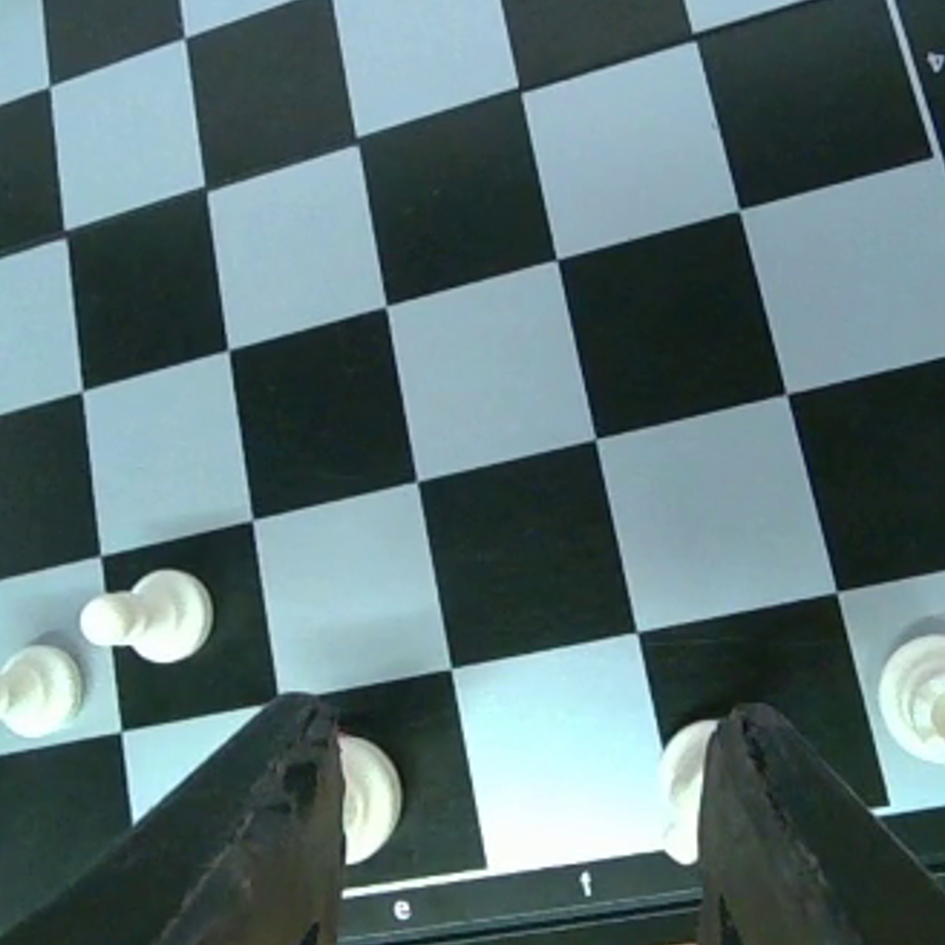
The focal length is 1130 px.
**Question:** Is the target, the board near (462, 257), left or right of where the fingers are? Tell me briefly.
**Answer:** Left, no doubt.

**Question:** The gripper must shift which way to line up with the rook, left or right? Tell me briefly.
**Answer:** Should be right.

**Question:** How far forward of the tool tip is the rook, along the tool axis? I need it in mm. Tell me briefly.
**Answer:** Close to 37mm.

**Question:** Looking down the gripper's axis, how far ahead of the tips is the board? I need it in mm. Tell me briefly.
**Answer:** Roughly 114mm ahead of the tips.

